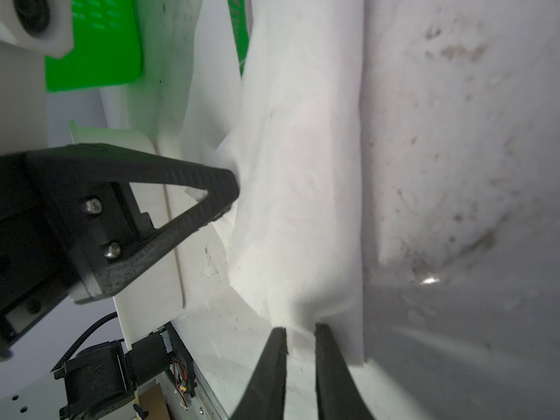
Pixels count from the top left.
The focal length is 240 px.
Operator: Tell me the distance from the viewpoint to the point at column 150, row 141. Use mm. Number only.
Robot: 267
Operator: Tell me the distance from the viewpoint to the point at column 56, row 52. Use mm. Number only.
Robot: 114
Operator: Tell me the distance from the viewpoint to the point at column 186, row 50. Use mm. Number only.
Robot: 160
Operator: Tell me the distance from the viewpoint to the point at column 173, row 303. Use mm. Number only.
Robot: 300
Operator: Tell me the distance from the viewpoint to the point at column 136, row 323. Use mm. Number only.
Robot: 269
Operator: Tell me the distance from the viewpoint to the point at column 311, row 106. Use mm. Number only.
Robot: 67
